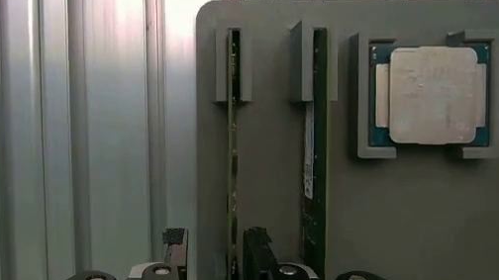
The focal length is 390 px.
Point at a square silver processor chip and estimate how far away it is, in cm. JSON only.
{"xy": [436, 81], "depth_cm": 17.1}
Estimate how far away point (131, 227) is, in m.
0.199
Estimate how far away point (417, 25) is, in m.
0.184
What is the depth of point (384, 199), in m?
0.185
